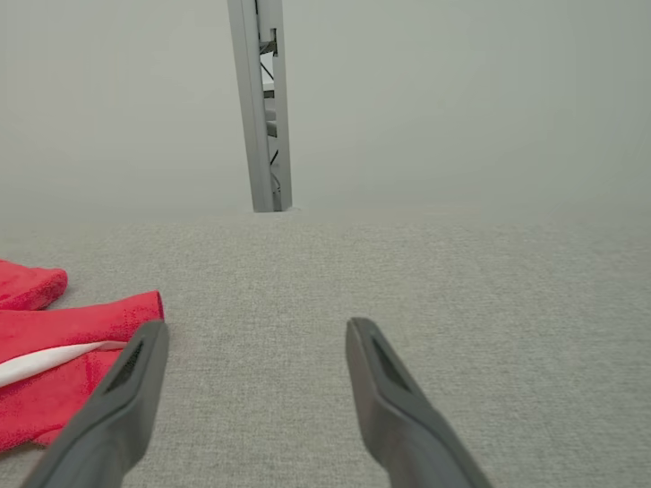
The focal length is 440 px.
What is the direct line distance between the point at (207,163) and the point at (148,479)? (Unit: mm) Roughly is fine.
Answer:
560 mm.
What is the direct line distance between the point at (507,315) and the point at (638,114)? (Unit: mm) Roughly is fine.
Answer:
552 mm.
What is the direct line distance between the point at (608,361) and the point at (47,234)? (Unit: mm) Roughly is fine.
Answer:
436 mm.
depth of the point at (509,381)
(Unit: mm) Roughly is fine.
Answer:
224 mm.
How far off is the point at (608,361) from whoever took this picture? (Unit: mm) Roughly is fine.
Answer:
239 mm.
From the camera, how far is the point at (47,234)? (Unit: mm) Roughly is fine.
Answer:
392 mm.
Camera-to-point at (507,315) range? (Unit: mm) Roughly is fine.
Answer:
270 mm.
